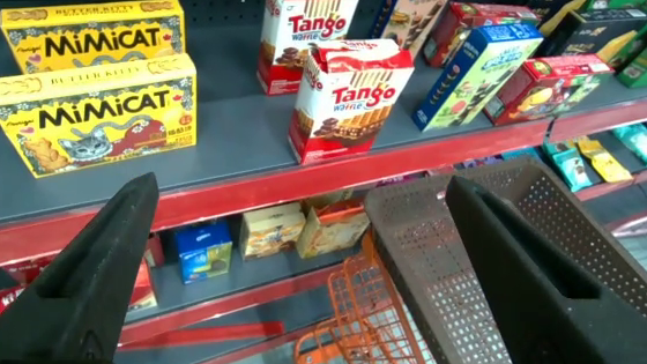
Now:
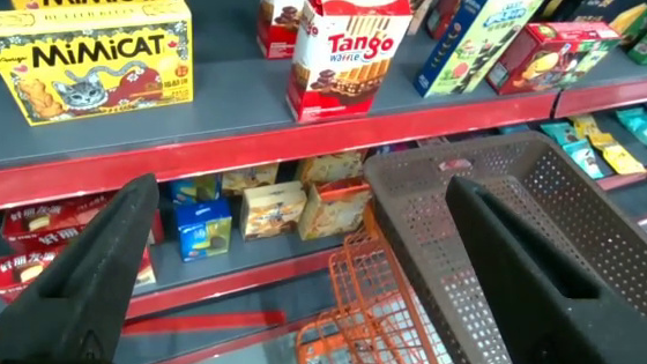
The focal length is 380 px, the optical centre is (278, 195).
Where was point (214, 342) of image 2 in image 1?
[214, 355]
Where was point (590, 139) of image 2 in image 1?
[580, 147]
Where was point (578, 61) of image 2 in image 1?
[571, 94]
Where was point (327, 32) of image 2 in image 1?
[331, 87]
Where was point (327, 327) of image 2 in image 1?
[325, 336]
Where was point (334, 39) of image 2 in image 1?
[338, 92]
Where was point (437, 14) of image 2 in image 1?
[433, 42]
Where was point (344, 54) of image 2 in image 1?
[348, 104]
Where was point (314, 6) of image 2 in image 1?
[319, 62]
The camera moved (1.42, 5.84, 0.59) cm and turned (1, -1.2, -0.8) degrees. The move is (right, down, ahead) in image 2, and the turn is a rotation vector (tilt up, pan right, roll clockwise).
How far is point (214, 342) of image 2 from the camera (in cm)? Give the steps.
Match in image 1: (214, 355)
Lens distortion: small
Without the rotation = (214, 355) rotated by (-1, 1.2, 0.8) degrees = (219, 361)
Disparity in y = 361 − 342 = 19 px
Pixels from centre = 361 − 195 = 166 px
Depth = (focal length × move down − pixels from centre × move ahead) / disparity = (380 × 5.84 − 166 × 0.59) / 19 = (2219.2 − 97.94) / 19 = 2121.26 / 19 = 111.6 cm
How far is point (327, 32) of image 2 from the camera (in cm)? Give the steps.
Match in image 1: (331, 87)
Lens distortion: small
Without the rotation = (331, 87) rotated by (-1, 1.2, 0.8) degrees = (340, 95)
Disparity in y = 95 − 32 = 63 px
Pixels from centre = 95 − 195 = -100 px
Depth = (focal length × move down − pixels from centre × move ahead) / disparity = (380 × 5.84 − (-100) × 0.59) / 63 = (2219.2 − (-59)) / 63 = 2278.2 / 63 = 36.2 cm
